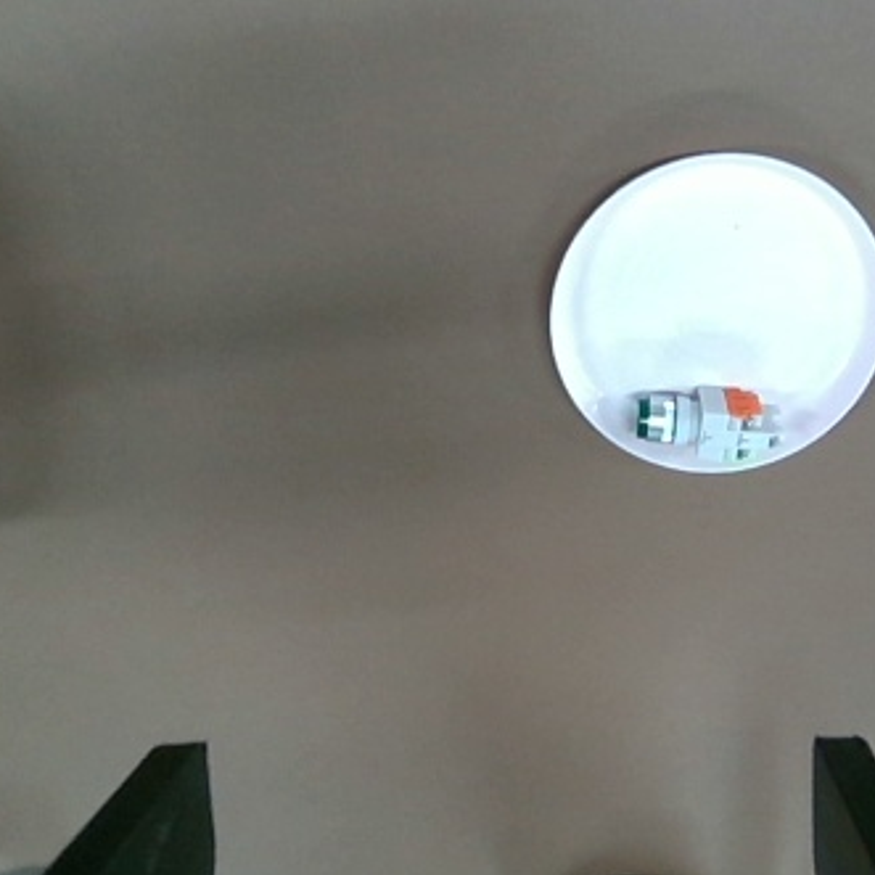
I need to line up with the small white dish near (x=720, y=307). How far sideways?
right 9.3 cm
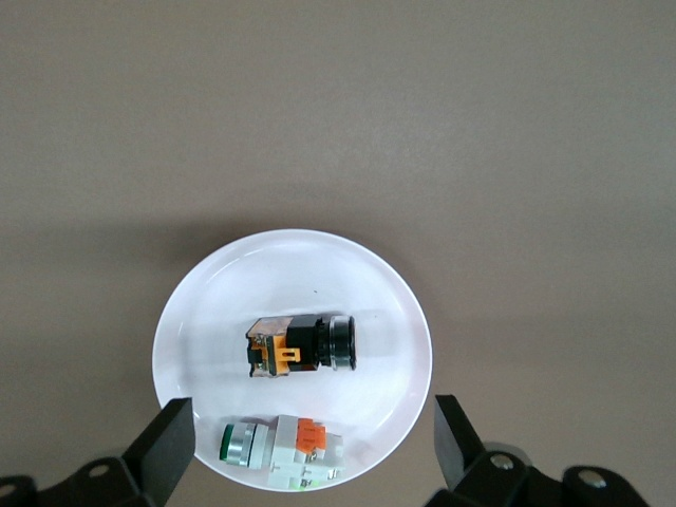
I need to line up with the switch near (x=301, y=346). How far sideways?
left 1.2 cm
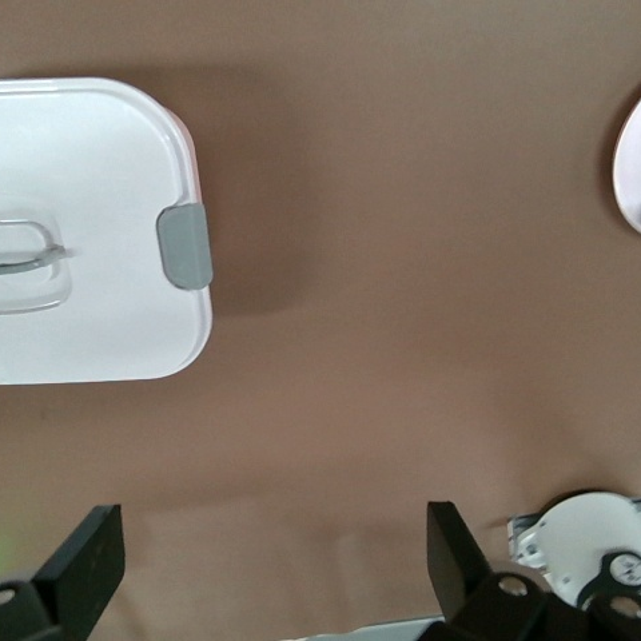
I need to line up with the box near (x=32, y=227). How far sideways?
left 19.4 cm
